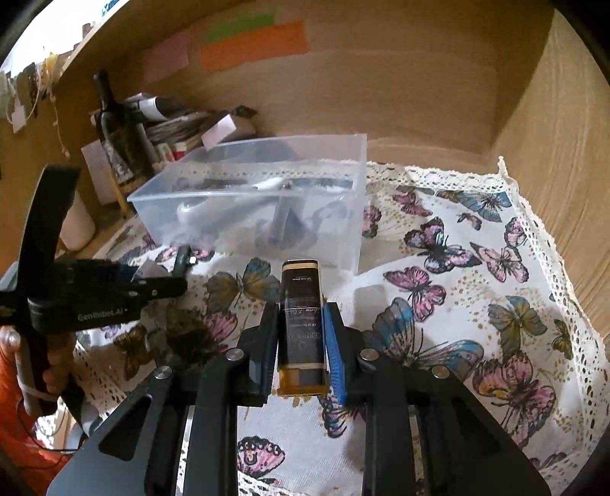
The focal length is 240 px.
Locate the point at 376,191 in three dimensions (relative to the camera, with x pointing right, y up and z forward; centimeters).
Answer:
(10.0, 8.0, 28.7)

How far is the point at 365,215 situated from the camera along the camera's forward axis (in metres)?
0.253

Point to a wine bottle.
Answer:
(110, 114)

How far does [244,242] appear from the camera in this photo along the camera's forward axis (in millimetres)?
213

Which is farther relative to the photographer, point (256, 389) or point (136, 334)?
point (136, 334)

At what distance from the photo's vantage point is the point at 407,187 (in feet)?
0.948

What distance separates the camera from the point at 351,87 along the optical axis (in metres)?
0.299

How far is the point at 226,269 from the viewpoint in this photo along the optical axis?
216mm

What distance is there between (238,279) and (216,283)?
22 mm

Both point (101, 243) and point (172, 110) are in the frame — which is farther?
point (172, 110)

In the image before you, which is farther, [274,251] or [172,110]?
[172,110]

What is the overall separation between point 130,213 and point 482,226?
0.568 metres

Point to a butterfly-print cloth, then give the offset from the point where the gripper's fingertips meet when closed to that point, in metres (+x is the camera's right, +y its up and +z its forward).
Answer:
[458,304], offset (0.125, -0.004, 0.024)

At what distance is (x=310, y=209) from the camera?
0.165 metres

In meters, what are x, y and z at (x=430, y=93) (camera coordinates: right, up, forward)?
(0.203, 0.248, 0.261)

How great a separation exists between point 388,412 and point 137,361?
192mm

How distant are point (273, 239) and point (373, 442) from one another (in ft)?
0.564

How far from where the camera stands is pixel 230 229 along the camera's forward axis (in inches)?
8.07

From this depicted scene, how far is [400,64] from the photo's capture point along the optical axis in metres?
0.246

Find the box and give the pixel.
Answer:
(343, 245)

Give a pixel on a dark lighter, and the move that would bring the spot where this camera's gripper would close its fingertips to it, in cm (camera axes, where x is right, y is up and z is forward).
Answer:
(300, 324), offset (-0.1, 0.3, -2.0)
